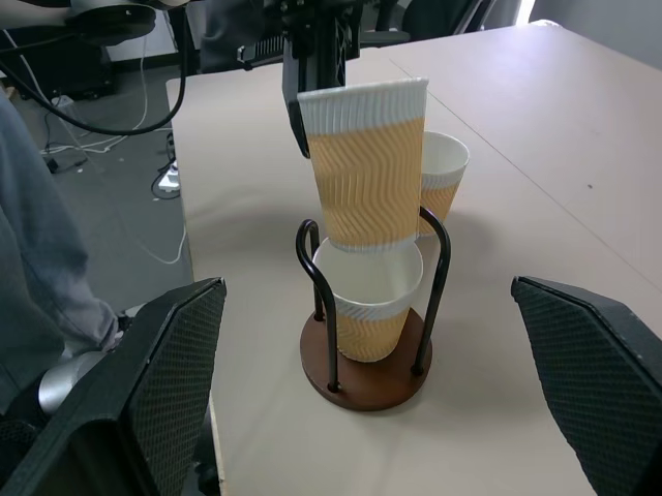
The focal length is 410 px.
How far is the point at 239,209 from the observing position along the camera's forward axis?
1.474ft

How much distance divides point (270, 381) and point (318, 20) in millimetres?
245

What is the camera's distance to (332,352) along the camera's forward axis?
26.5 cm

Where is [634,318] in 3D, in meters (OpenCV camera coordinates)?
(0.055, 0.012, 0.074)

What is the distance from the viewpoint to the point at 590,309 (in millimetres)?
77

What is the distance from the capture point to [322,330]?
0.332 metres

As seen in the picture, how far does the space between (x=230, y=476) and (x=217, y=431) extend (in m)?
0.032

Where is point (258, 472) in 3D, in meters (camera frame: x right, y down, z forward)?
(-0.047, 0.143, 0.266)

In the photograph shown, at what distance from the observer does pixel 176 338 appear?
7.4 centimetres

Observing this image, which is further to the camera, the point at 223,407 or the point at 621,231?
the point at 621,231

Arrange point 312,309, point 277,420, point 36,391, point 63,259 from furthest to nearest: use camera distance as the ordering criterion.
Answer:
point 63,259 > point 36,391 > point 312,309 > point 277,420

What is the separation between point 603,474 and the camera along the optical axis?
7.1 cm

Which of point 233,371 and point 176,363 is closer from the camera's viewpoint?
point 176,363

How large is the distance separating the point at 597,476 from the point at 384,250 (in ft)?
0.551

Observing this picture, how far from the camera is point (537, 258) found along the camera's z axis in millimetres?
388

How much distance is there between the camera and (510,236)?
41.0 cm

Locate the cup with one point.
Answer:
(370, 301)

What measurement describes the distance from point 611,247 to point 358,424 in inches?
12.03
